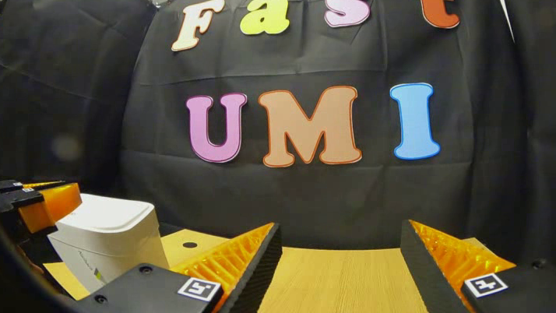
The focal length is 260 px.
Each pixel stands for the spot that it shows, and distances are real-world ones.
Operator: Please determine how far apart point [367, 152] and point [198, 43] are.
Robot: approximately 0.987 m
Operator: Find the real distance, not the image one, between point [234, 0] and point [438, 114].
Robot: approximately 1.193 m
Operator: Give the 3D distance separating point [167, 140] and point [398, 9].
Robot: approximately 1.217 m
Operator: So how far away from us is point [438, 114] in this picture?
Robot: approximately 0.724 m
